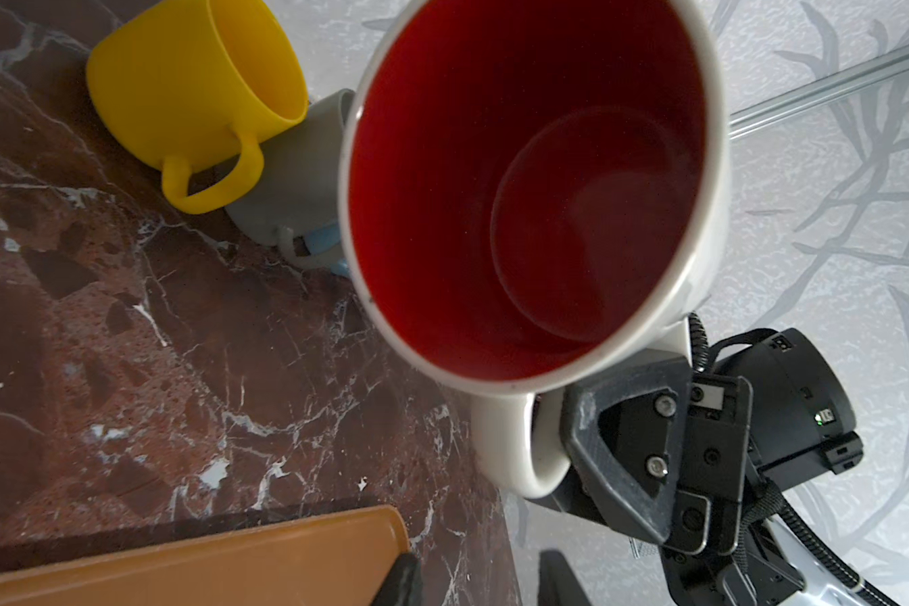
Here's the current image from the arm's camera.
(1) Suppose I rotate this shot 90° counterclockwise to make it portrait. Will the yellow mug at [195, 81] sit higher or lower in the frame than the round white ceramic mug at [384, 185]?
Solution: lower
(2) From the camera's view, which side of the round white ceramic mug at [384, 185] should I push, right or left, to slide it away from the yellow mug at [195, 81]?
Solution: left
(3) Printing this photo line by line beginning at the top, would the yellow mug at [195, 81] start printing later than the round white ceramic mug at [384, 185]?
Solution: no
